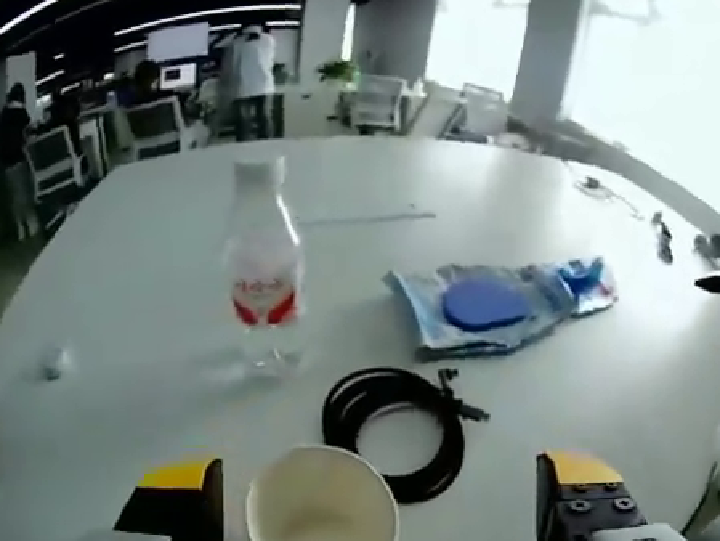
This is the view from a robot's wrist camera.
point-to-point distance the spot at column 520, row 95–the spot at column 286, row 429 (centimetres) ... 326.0
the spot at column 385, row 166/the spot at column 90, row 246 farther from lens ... spot at column 385, row 166
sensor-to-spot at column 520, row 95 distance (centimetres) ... 255.4
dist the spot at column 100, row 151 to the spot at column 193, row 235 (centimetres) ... 336.0
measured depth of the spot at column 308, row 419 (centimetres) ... 24.4
